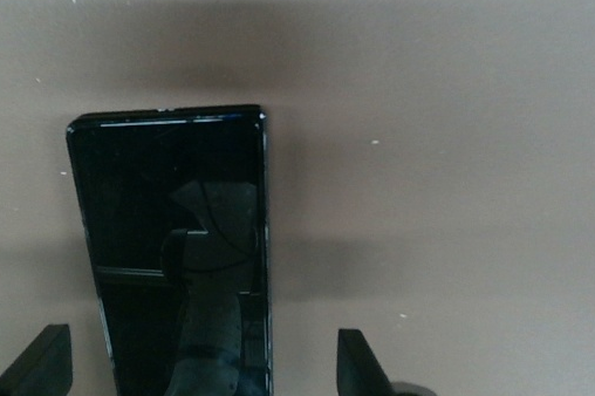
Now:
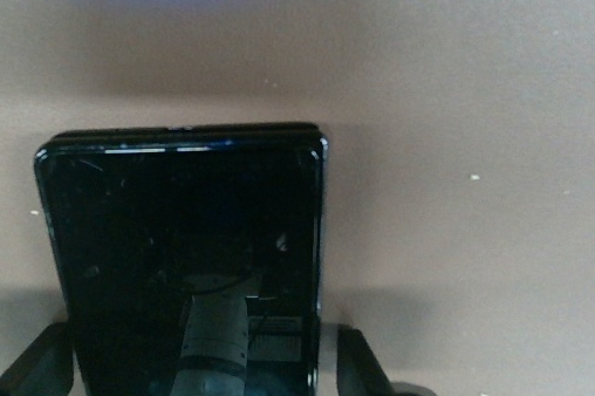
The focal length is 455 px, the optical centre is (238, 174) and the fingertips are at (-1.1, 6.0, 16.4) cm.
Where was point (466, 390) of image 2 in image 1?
[388, 312]
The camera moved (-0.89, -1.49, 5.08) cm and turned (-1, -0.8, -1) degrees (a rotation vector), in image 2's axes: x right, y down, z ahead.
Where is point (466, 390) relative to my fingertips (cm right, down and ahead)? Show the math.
Same point in image 1: (388, 312)
Lens distortion: small
Without the rotation = (388, 312) rotated by (1, 0.8, 1) degrees = (392, 307)
Shift in y = 307 - 390 = -83 px
Pixels from centre = 307 - 174 = 133 px
Depth = (focal length * move down - pixels from centre * move ahead) / shift = (455 * (-1.49) - 133 * 5.08) / (-83) = (-677.95 - 675.64) / (-83) = -1353.59 / (-83) = 16.3 cm
Right of the camera: about 8.3 cm
Down from the camera: about 7.9 cm
Offset = (right, down, depth) - fingertips = (8.3, 7.9, 16.3) - (-1.1, 6.0, 16.4) = (9.4, 1.9, -0.1) cm
Between the fingers? no
